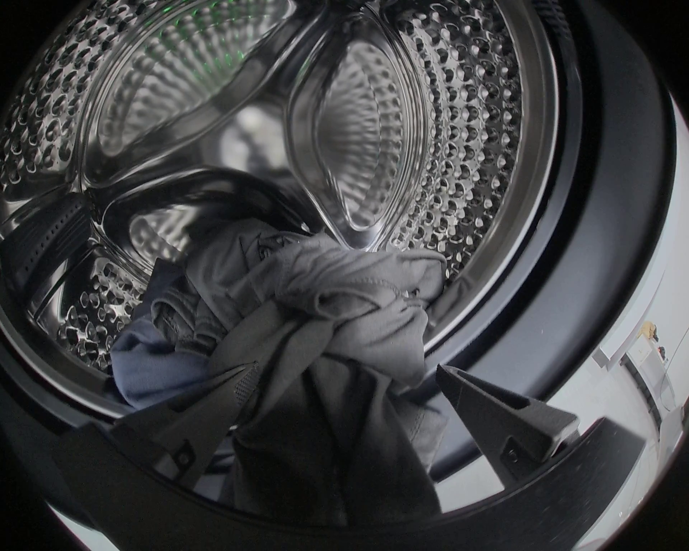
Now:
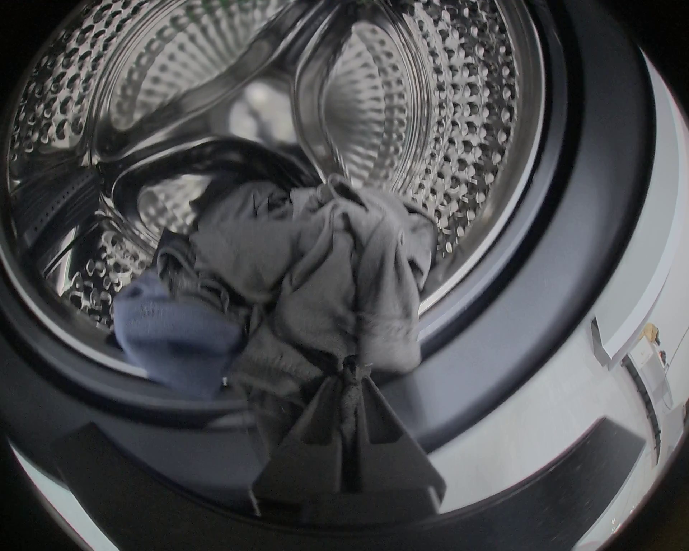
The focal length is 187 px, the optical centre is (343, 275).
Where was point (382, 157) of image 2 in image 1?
[378, 179]
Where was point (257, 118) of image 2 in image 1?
[250, 141]
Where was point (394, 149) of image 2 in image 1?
[390, 171]
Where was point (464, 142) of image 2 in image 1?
[461, 166]
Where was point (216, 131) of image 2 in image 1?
[207, 161]
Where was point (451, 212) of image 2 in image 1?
[448, 237]
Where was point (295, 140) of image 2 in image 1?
[287, 167]
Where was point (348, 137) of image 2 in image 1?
[342, 159]
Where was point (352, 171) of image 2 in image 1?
[346, 193]
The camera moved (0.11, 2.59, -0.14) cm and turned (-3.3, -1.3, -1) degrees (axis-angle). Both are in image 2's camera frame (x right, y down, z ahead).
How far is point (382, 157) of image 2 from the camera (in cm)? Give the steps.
Match in image 1: (378, 179)
Lens distortion: too large to triangulate
Depth ~ 31.0 cm
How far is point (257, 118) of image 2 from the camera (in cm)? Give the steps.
Match in image 1: (250, 141)
Lens distortion: too large to triangulate
Depth ~ 15.6 cm
